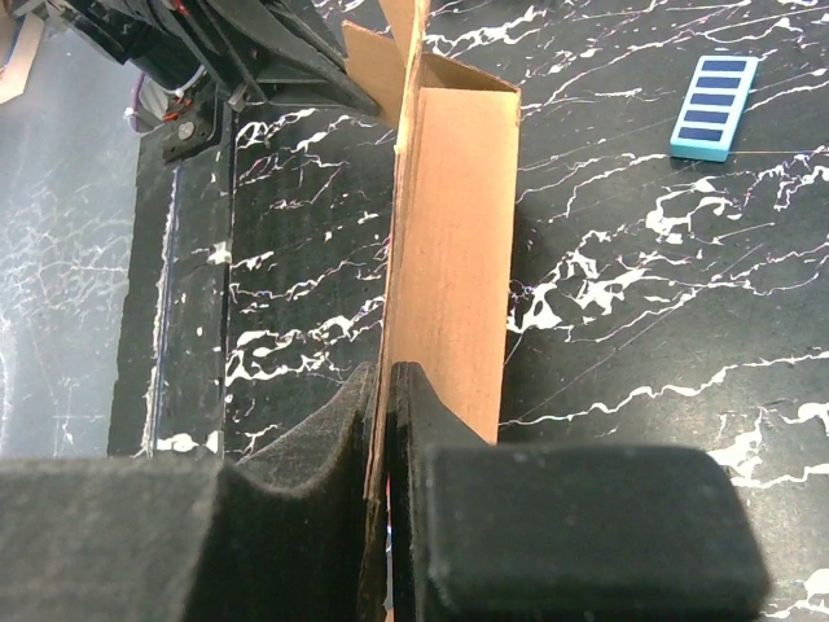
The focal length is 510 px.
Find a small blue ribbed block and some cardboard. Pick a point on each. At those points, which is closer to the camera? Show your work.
Small blue ribbed block: pixel (720, 83), depth ≈ 27.7 cm
Cardboard: pixel (456, 115), depth ≈ 22.4 cm
Depths: 22.4 < 27.7
Closer to the camera: cardboard
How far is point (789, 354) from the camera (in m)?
0.239
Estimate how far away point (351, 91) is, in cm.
30.9
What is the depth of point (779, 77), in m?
0.278
